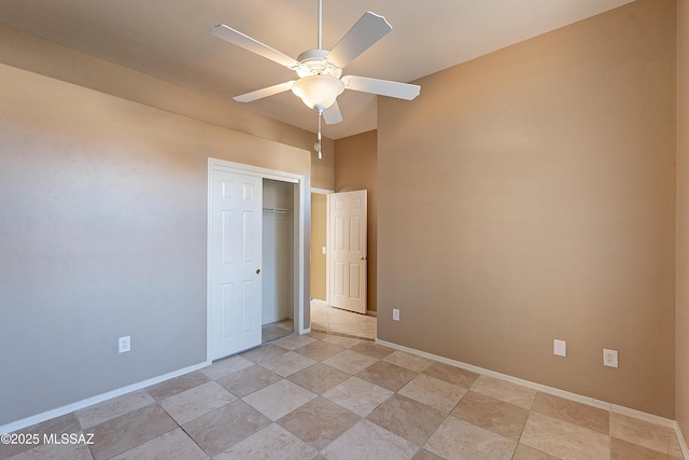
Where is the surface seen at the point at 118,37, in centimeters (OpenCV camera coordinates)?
(-196, -168, 260)

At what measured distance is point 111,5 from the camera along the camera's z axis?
7.39 feet

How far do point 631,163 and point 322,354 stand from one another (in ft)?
10.8

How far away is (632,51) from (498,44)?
97 cm

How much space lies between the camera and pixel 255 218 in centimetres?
366

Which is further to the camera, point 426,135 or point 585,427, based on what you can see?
point 426,135

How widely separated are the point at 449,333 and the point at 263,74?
340 cm

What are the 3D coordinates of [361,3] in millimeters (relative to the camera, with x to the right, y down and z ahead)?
(124, -1676, 2217)

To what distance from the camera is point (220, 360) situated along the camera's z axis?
328cm

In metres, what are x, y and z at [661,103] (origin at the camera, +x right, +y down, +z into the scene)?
(2.29, -0.91, 2.16)

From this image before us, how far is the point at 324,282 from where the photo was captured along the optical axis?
5.84 meters

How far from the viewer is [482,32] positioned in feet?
8.43

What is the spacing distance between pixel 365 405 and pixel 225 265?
2.05 meters

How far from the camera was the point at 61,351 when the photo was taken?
7.55 feet

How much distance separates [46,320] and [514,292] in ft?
12.6

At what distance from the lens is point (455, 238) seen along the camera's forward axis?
312 cm

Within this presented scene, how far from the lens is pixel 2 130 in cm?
207

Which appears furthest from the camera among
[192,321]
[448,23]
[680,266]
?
[192,321]

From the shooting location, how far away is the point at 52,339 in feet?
7.43

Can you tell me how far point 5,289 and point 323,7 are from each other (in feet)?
9.99

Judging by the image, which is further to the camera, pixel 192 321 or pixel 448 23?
pixel 192 321

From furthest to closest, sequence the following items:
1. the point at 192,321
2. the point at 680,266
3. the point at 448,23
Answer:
the point at 192,321 > the point at 448,23 > the point at 680,266

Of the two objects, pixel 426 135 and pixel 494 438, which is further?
pixel 426 135
